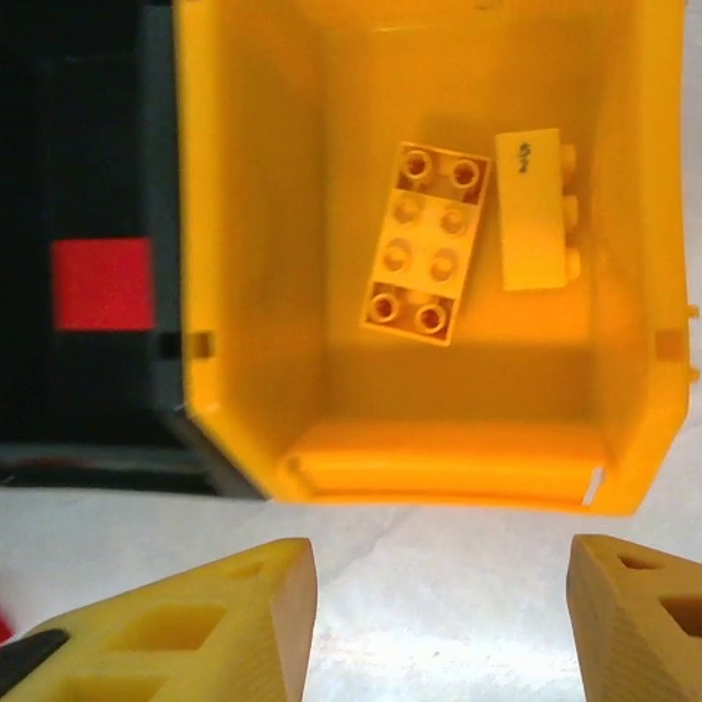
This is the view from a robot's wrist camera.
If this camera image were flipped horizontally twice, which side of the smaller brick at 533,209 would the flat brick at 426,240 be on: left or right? left
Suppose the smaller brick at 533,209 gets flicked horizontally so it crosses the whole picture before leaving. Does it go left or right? left
